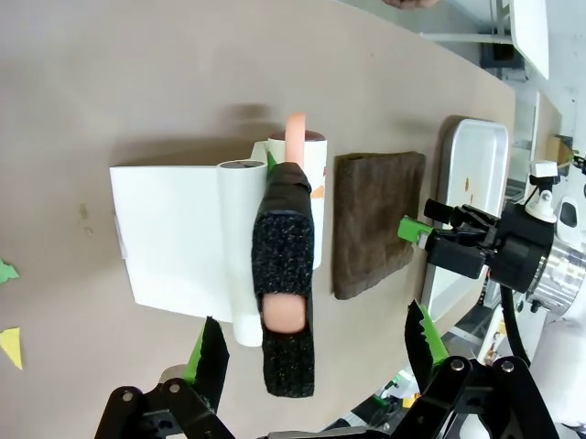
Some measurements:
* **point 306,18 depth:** 9.7 in
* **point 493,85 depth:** 22.0 in
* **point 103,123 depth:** 6.9 in
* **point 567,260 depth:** 9.8 in
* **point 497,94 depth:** 22.9 in
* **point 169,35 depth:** 7.2 in
